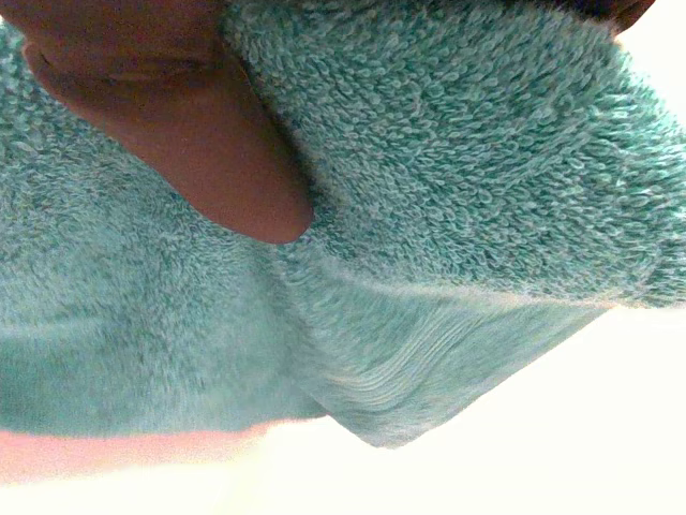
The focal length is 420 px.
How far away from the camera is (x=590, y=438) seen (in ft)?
1.639

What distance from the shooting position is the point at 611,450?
488mm

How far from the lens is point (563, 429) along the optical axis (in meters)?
0.514

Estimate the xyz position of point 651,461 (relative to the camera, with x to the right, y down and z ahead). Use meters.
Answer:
(0.350, 0.233, 0.470)

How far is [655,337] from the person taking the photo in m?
0.467

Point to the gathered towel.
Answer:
[461,161]

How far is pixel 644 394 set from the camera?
0.473 m

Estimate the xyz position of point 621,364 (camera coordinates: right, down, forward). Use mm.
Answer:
(327, 128, 486)

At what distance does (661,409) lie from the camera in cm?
46.6

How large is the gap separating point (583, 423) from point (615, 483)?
71 mm

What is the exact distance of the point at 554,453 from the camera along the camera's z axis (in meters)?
0.517

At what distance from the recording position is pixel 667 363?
46.4 centimetres
